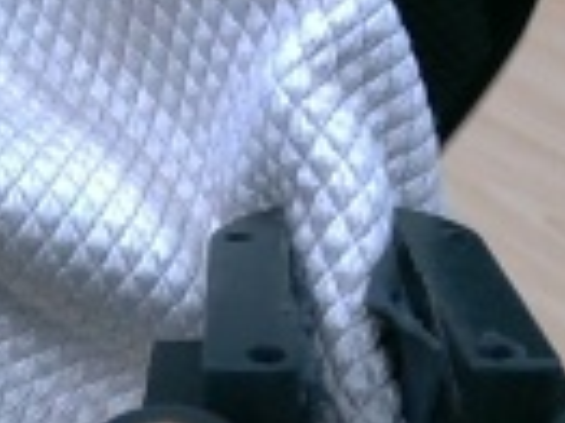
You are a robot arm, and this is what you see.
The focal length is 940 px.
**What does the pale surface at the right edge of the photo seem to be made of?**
It seems to be made of wood, or something with a wood-like finish.

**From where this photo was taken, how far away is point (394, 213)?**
10.5 centimetres.

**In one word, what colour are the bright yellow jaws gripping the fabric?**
Black

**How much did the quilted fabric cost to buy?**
The photo doesn't show what the fabric cost, so I can't tell.

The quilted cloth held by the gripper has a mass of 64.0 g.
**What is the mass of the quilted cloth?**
64.0 g

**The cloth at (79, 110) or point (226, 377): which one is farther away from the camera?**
The cloth at (79, 110).

